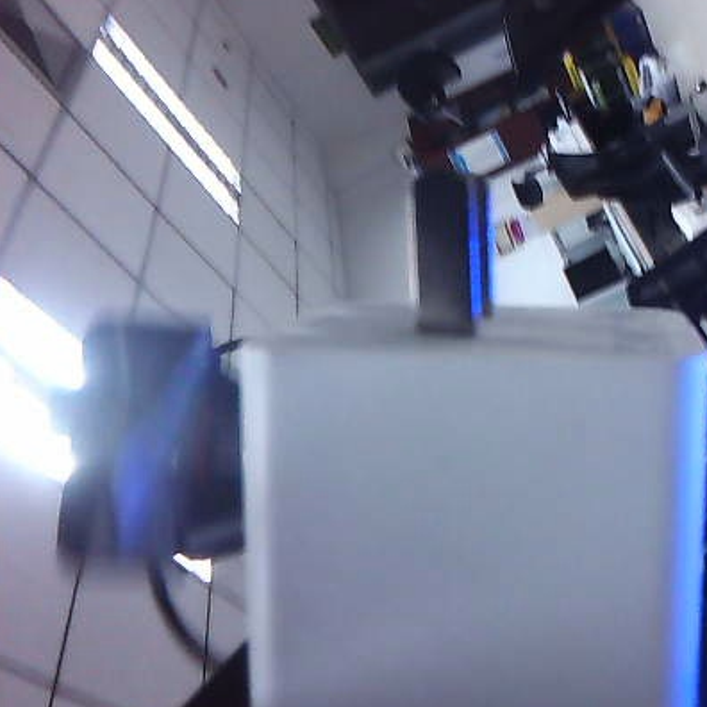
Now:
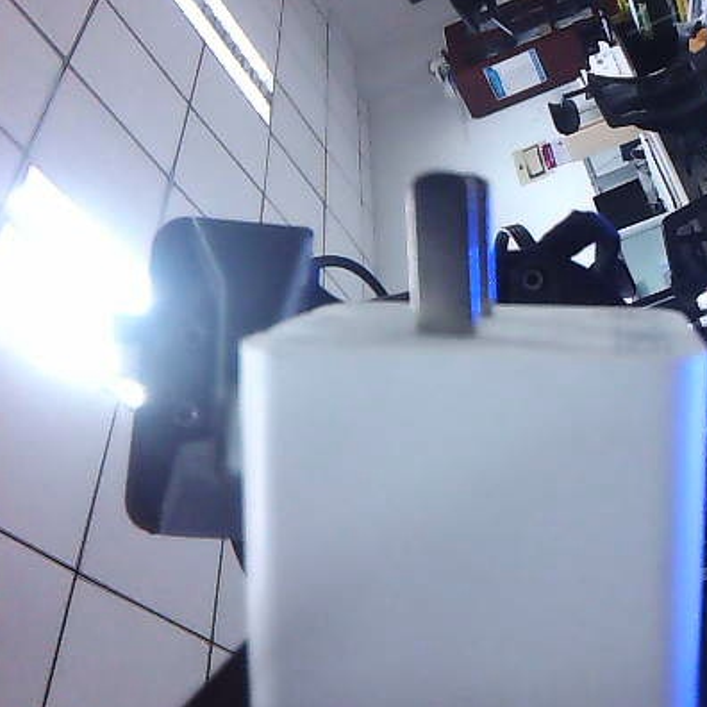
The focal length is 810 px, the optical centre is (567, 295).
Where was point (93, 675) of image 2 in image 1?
out of view
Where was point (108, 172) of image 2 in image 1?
[76, 281]
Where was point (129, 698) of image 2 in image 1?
out of view
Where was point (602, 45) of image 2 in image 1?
[560, 123]
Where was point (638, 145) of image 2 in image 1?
[602, 216]
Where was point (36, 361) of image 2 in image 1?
[8, 475]
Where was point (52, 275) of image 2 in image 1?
[22, 388]
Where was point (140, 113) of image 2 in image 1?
[107, 221]
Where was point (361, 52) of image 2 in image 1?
[327, 146]
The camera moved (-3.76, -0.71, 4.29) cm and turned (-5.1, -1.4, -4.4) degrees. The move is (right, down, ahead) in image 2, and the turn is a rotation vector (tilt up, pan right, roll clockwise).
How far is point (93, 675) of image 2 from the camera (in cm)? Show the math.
Same point in image 1: out of view, so can't triangulate
Depth by eye ≈ 224.6 cm
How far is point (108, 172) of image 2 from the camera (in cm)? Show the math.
Same point in image 1: (76, 281)
Lens distortion: small
Without the rotation = (76, 281) rotated by (5.1, 1.4, 4.4) degrees = (104, 173)
Disparity in x = 104 - 108 = -4 px, too small to triangulate
Depth by eye ≈ 300.1 cm
